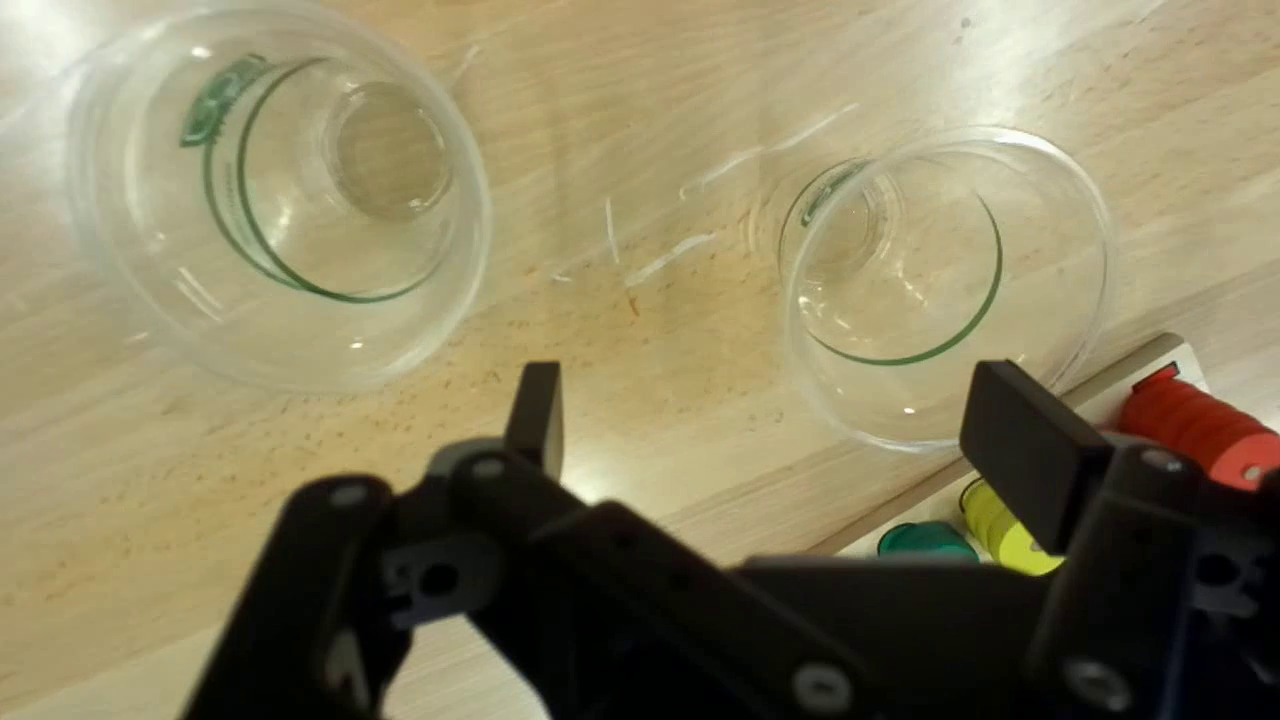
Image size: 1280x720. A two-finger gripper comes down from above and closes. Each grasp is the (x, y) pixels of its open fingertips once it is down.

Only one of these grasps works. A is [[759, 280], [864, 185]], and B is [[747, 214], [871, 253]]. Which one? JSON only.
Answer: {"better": "B", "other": "slips"}

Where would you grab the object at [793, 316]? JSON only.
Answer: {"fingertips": [[763, 236], [852, 234]]}

